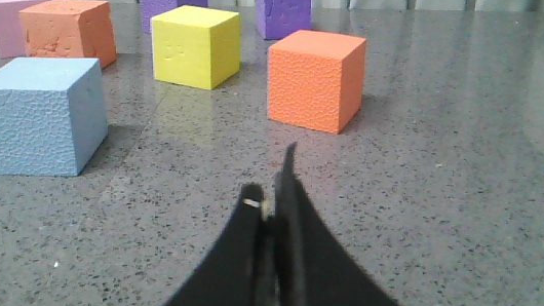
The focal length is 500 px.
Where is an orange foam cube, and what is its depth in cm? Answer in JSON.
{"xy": [315, 66], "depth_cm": 36.6}
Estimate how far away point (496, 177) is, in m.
0.326
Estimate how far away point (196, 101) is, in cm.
43.5
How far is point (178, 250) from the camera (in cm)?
25.8
